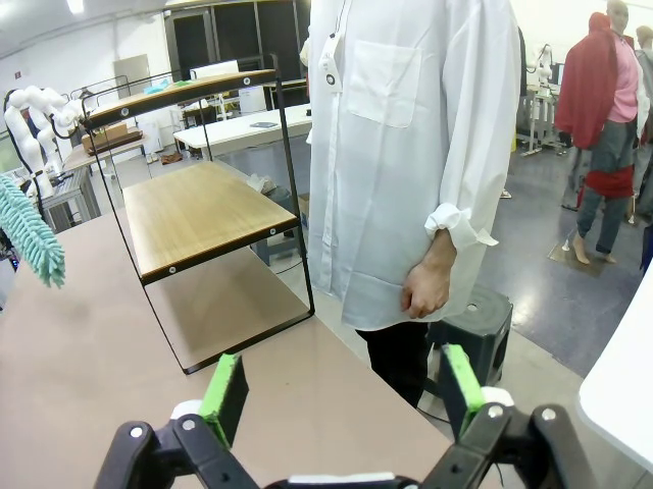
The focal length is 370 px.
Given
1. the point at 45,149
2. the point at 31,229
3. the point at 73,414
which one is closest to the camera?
the point at 73,414

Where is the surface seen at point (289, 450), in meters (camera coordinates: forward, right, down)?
(0.351, -0.040, 0.210)

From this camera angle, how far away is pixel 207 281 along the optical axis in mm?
644

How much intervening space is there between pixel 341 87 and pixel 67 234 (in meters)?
0.91

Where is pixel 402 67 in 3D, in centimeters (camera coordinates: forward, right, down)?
(48.8, 11.1, -27.5)

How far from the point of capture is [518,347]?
1452 mm

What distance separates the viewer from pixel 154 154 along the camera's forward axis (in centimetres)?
532.2

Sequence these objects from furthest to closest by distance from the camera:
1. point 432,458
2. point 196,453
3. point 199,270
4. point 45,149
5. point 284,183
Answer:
point 284,183 → point 45,149 → point 199,270 → point 432,458 → point 196,453

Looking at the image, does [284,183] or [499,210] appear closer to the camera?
[499,210]

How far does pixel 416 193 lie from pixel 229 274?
36.1 cm

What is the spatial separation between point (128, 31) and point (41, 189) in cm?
445.2

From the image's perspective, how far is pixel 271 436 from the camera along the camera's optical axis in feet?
1.21

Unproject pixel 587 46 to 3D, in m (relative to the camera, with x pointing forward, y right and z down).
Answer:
(1.381, 1.398, -1.117)

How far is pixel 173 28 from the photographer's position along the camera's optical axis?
4935 mm

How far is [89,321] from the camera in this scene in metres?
0.56

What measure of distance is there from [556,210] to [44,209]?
367.1 centimetres

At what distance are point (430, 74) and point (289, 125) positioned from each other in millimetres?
1539

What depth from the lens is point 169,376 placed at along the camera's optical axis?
0.45m

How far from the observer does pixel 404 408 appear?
0.39 m

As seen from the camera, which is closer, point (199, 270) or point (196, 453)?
point (196, 453)

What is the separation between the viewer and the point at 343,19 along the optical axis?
523mm

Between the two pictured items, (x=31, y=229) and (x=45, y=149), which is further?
(x=45, y=149)

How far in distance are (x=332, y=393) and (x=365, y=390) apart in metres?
0.04
